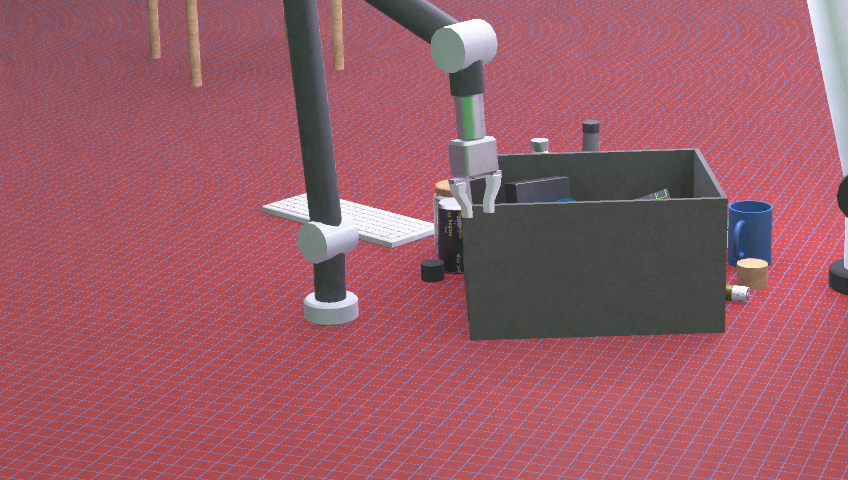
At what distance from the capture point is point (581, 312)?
2973mm

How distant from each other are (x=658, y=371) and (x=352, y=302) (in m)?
0.529

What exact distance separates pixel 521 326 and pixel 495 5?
2.813m

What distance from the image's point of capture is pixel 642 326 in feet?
9.782

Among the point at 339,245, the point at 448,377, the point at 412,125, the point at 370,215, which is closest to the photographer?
the point at 448,377

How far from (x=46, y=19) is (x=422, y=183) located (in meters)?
2.188

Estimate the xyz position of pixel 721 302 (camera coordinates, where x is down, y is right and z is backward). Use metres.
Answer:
(0.098, 0.465, -2.971)

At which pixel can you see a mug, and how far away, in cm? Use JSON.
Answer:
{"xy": [749, 231], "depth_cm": 325.8}

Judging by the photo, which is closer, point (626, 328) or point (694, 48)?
point (626, 328)

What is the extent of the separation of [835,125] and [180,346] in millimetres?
1115

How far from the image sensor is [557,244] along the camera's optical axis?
2.939 metres

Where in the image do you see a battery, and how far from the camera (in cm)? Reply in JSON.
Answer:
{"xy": [737, 293], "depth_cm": 310.8}

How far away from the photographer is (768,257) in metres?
3.285

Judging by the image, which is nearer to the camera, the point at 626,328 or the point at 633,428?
the point at 633,428

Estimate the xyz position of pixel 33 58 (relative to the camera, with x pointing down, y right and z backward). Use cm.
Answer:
(-48.8, -105.1, -511.9)

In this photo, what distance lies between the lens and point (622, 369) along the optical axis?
2.851 m

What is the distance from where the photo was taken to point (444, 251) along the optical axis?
10.785ft

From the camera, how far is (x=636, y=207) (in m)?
2.922

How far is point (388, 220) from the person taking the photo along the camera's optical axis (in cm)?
355.2
